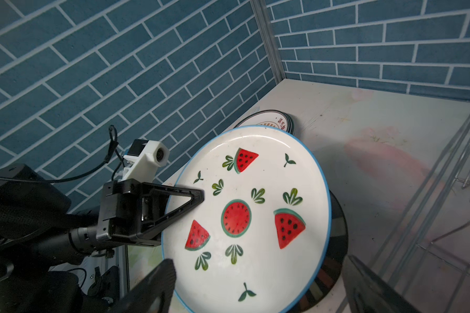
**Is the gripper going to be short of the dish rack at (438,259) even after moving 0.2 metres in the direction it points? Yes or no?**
No.

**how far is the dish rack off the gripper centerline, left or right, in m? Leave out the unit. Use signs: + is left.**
-0.230

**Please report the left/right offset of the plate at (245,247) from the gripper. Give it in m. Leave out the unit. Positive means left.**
0.009

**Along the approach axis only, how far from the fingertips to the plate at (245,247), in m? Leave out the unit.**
0.068

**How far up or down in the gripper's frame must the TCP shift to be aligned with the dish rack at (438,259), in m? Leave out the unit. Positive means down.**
0.110

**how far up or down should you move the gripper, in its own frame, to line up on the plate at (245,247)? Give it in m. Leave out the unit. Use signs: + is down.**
0.068

